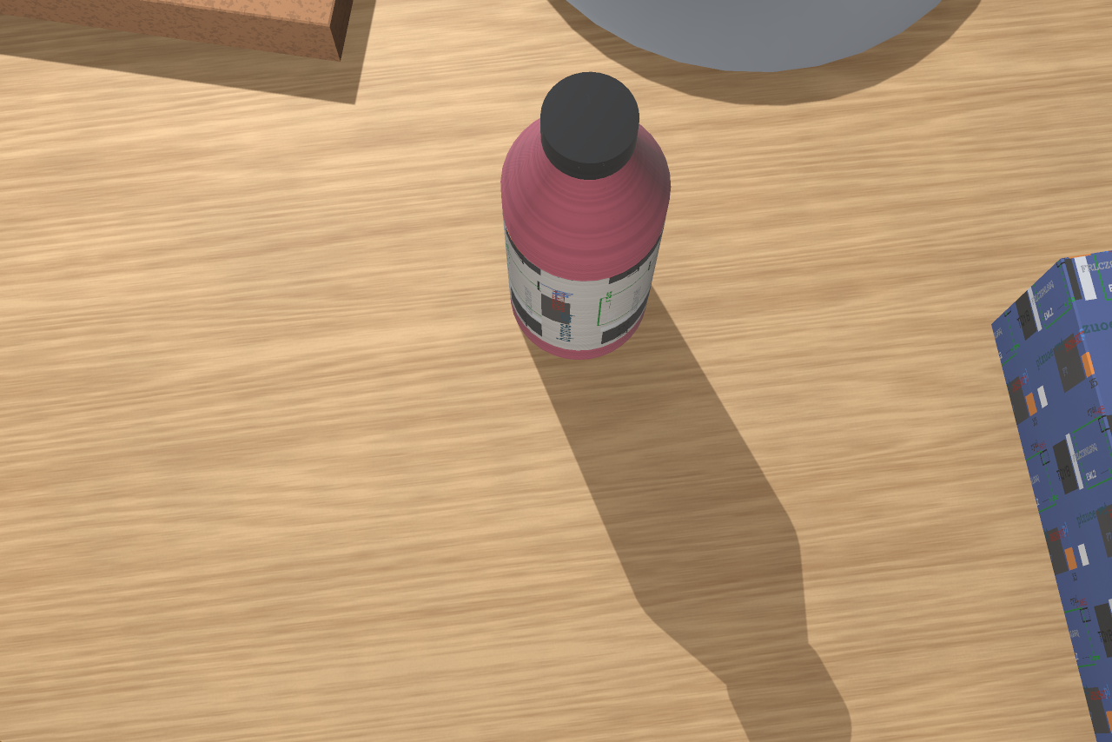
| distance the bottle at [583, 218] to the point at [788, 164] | 19 cm |
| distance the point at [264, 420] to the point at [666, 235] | 19 cm |
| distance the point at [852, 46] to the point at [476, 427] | 23 cm |
